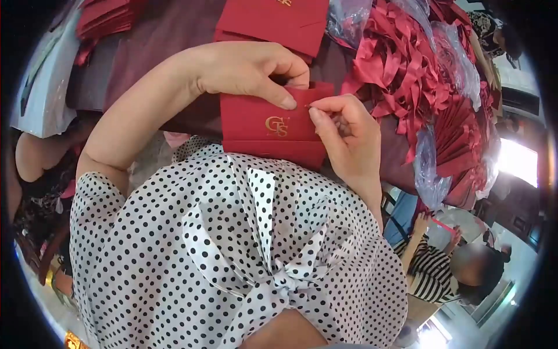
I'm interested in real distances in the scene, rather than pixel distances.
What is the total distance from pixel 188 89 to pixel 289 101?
10.0 centimetres

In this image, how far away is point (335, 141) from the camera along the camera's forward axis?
0.17 metres

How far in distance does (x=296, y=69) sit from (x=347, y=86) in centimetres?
9.5

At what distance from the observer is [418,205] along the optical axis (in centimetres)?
72.3

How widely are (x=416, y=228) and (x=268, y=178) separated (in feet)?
2.77

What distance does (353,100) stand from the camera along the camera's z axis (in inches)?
6.00

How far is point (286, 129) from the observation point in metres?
0.20

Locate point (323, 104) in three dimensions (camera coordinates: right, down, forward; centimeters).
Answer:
(4.4, -6.9, 16.5)

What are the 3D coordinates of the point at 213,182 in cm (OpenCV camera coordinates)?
(-6.0, 0.7, 15.4)

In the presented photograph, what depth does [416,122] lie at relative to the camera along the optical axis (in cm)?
27.3

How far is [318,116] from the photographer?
174mm

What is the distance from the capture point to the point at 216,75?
12.5 cm

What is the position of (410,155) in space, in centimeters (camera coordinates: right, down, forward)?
(29.2, -4.0, 31.5)

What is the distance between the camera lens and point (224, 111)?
19.2cm

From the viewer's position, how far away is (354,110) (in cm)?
15.2
